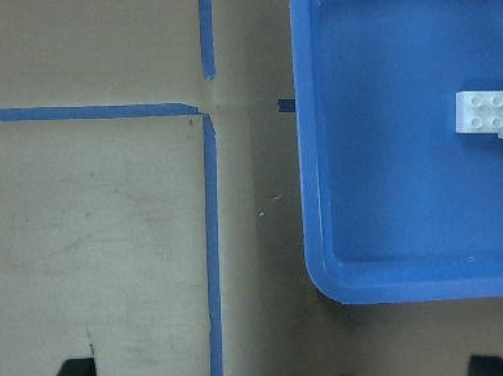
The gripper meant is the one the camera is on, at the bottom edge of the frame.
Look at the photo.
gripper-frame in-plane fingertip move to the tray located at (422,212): Right by 13.6 cm, down by 3.0 cm.
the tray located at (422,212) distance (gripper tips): 35.3 cm.
